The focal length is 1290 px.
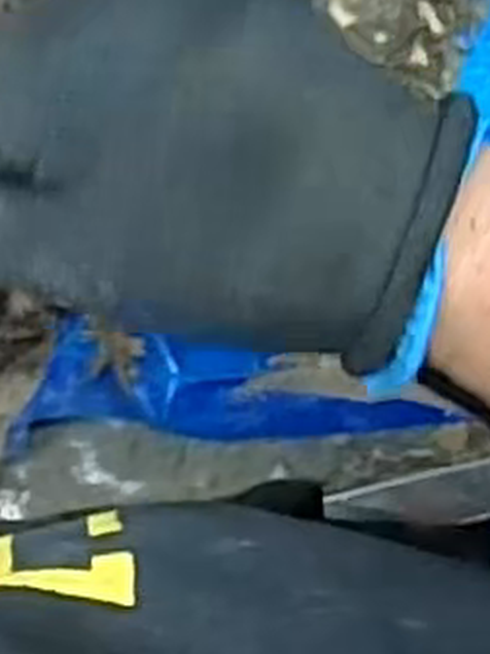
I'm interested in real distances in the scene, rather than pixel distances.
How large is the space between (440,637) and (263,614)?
32 mm

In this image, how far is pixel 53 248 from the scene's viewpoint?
24.8 centimetres

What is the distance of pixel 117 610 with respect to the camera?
23.2 cm

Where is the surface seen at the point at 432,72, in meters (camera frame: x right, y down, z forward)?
(0.068, -0.092, 0.462)

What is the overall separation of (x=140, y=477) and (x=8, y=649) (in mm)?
249

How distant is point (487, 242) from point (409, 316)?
0.069 ft

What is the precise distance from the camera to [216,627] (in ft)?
0.751

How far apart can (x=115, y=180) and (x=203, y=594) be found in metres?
0.078

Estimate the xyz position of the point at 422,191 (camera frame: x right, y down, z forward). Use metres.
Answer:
(0.033, -0.025, 0.241)

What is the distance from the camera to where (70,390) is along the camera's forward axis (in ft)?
1.361

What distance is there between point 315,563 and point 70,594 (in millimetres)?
48

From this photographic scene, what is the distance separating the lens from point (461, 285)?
247 millimetres

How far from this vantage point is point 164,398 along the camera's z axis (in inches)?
16.82

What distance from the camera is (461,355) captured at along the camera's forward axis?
25.4 cm

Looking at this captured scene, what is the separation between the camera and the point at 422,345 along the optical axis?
0.248 metres

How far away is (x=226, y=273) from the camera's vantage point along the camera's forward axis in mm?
242

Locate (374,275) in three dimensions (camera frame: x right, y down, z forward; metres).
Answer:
(0.024, -0.010, 0.241)

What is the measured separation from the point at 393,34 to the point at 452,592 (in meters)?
0.264
